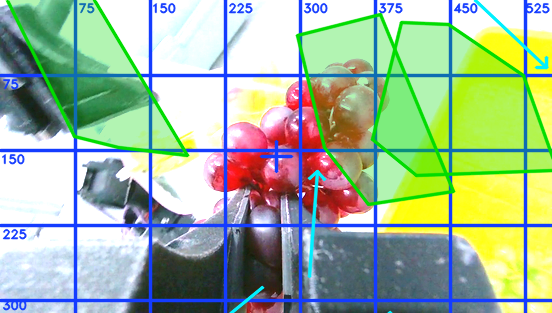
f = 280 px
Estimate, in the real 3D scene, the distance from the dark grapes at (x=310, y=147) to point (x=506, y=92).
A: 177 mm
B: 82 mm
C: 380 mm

C

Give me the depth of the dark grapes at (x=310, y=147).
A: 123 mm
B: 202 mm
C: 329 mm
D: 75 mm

A

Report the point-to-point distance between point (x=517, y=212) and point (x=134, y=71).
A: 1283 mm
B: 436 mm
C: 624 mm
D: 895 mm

B

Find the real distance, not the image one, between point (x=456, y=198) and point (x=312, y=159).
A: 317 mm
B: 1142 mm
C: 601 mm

A

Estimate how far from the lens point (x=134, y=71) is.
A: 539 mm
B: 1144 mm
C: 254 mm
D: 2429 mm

C

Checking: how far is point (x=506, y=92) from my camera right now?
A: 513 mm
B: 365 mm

B

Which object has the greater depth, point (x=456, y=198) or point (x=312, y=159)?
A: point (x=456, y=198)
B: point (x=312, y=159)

A

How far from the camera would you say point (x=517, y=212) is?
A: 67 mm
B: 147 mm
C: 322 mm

C

